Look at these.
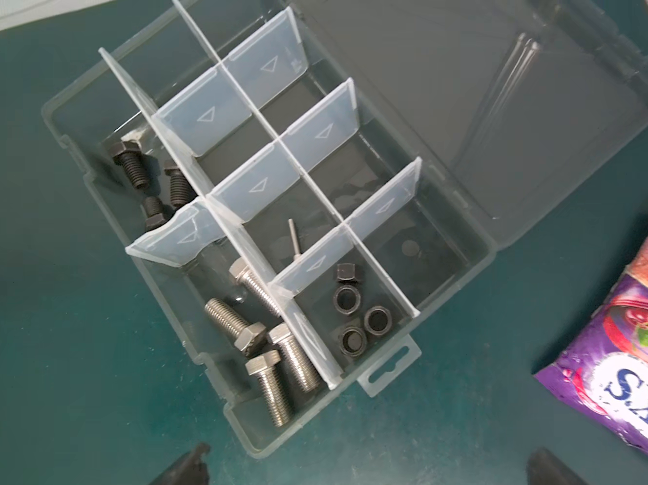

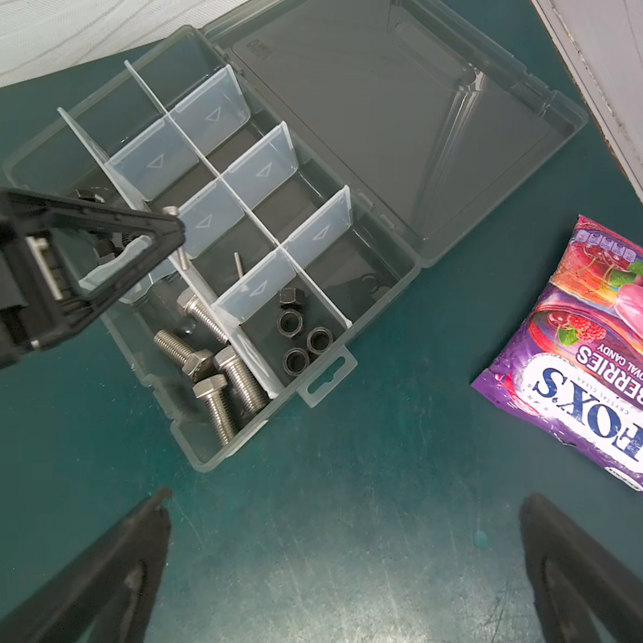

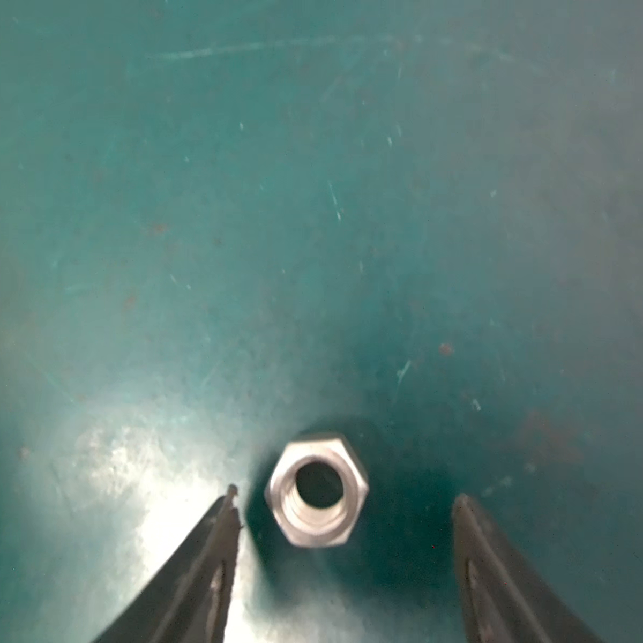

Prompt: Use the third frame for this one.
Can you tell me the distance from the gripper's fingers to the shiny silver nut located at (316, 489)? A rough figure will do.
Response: 1cm

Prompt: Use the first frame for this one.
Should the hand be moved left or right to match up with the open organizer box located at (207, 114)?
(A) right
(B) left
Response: B

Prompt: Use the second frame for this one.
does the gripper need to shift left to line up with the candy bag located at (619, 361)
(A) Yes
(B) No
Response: B

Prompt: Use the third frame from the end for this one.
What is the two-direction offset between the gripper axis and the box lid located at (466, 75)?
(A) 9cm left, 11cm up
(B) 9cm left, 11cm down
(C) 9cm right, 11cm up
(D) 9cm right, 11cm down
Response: C

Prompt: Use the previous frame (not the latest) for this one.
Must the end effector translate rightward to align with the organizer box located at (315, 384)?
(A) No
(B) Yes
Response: A

